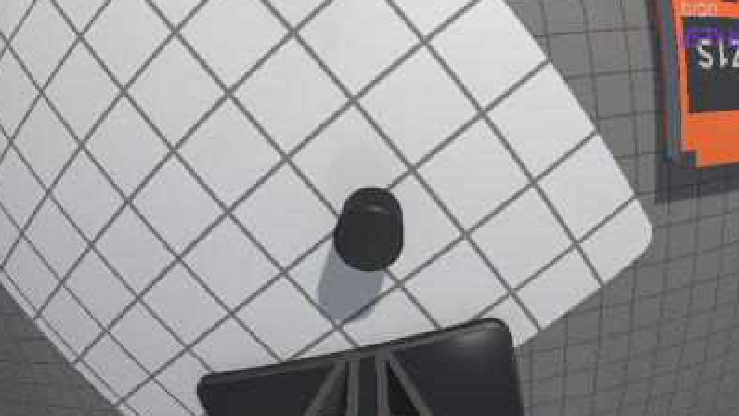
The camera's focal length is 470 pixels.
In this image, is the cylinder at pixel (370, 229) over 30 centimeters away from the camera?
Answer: No.
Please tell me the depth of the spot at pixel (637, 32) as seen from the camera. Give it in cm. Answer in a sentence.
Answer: The distance from the camera to the spot at pixel (637, 32) comes out to 15.8 centimeters.
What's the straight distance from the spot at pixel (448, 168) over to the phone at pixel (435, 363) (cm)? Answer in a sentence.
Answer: The distance from the spot at pixel (448, 168) to the phone at pixel (435, 363) is 8.6 centimeters.
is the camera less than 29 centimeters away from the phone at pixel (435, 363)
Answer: Yes.
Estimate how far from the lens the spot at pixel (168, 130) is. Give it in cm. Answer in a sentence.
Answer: The spot at pixel (168, 130) is at a depth of 18.0 centimeters.
